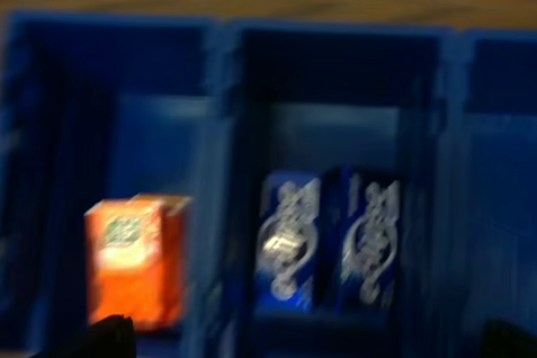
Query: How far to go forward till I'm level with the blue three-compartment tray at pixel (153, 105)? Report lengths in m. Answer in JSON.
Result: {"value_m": 0.161}
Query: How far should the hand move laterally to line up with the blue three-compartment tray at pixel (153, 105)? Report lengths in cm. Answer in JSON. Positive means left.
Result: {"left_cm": 10.3}
